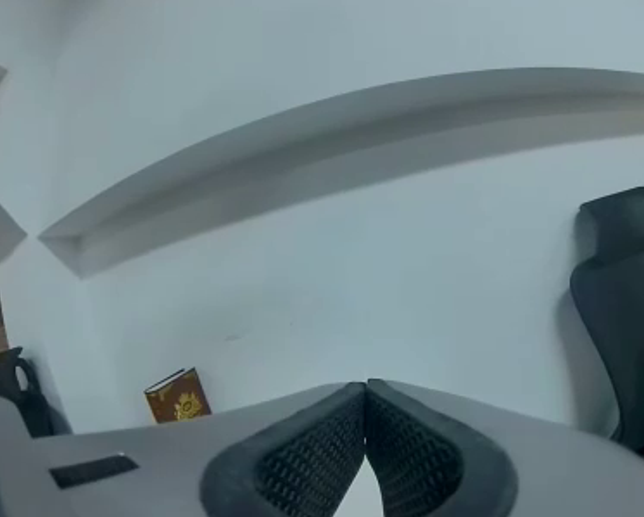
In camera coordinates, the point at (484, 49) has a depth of 39.7 cm.
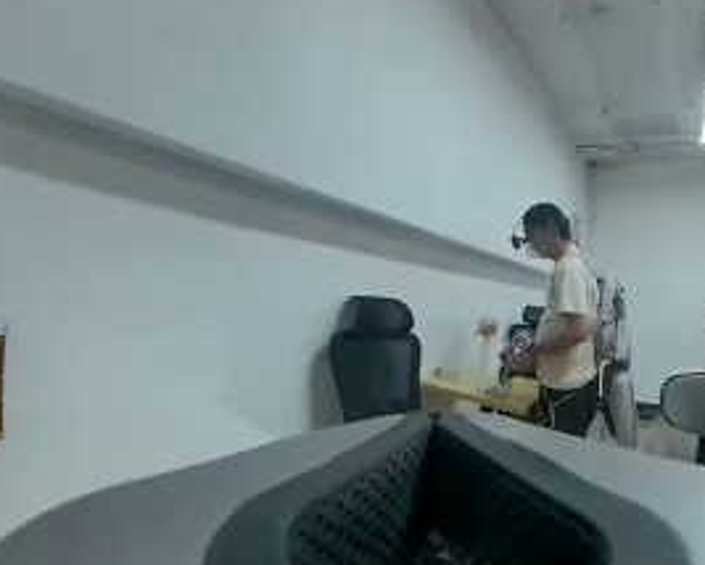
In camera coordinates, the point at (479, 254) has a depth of 248.9 cm.
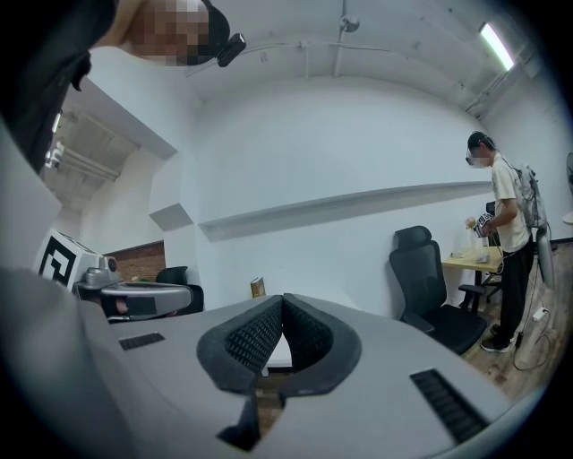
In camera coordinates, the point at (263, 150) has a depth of 99.2 cm.
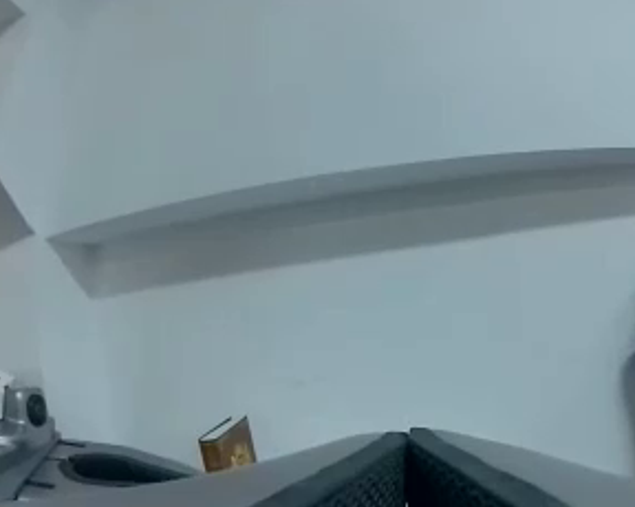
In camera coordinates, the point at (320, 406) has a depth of 76.9 cm.
